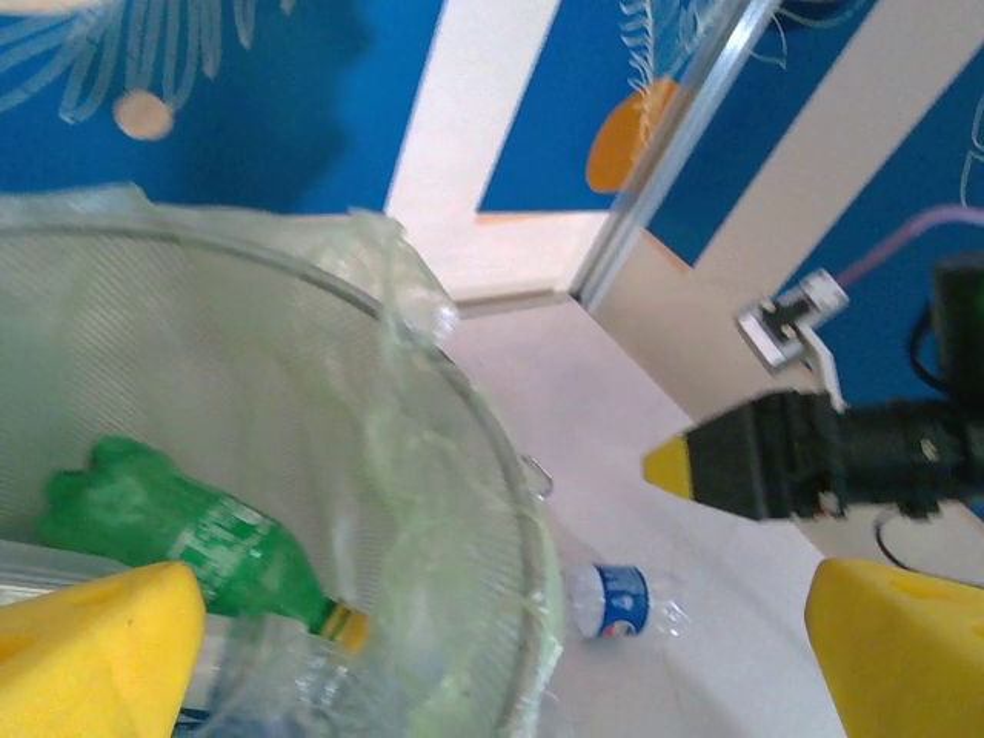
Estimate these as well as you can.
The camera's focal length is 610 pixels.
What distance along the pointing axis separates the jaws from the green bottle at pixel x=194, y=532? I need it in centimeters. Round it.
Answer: 14 centimeters.
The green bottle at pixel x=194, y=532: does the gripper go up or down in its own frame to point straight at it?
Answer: Down.
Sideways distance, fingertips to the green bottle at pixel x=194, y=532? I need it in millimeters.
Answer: Left: 139 millimeters.
